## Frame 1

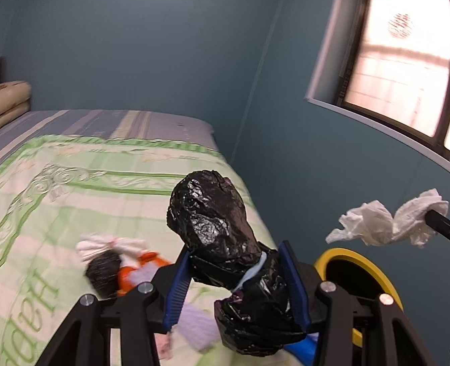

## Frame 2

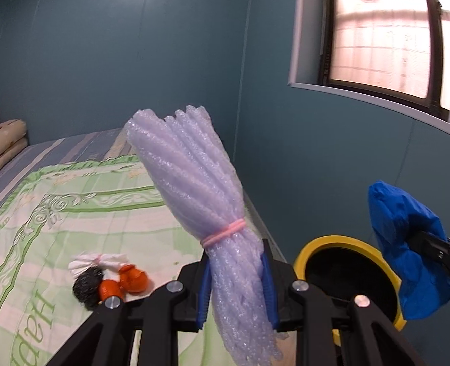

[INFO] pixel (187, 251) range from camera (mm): 400
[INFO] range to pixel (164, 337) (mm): 48
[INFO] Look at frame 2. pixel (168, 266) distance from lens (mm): 365
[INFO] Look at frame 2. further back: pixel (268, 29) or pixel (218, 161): pixel (268, 29)
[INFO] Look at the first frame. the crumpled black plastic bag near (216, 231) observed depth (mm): 113
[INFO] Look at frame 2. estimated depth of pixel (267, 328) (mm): 79
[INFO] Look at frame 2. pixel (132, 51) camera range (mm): 1286
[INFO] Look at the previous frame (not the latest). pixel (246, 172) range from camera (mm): 1601
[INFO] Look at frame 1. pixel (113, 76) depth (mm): 1339
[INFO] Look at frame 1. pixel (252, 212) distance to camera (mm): 556
